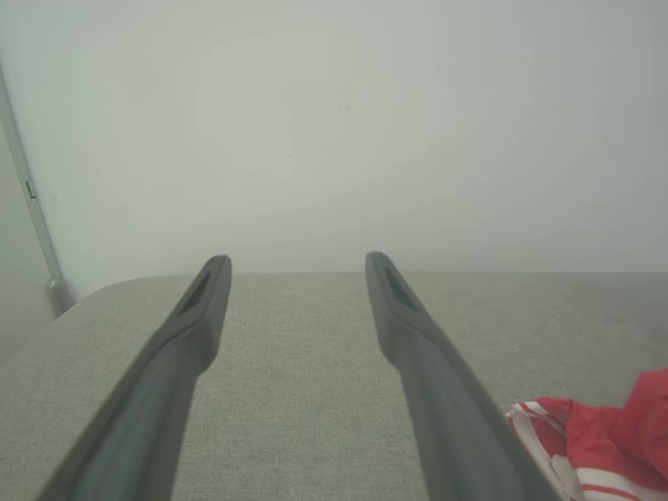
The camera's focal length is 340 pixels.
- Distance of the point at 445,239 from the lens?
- about 75.3 cm
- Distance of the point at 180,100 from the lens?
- about 62.2 cm
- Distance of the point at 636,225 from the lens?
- about 76.2 cm
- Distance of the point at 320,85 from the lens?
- about 62.3 cm
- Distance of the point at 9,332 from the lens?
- about 63.5 cm
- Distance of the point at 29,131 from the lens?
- about 63.1 cm
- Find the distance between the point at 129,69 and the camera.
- about 59.5 cm
